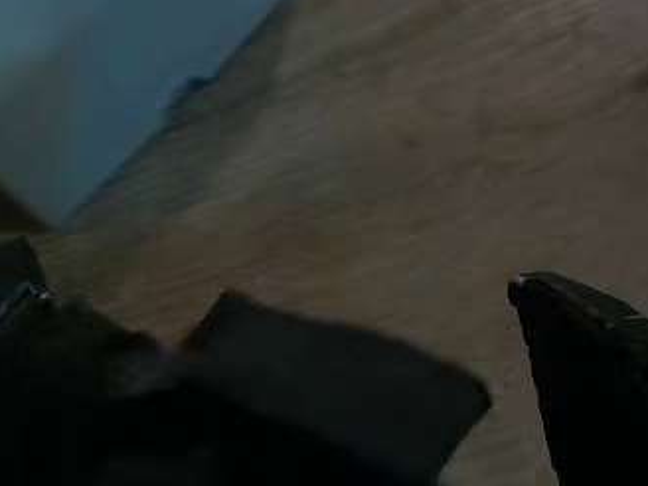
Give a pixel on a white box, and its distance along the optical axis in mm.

x=81, y=64, 184 millimetres

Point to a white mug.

no white mug in this image

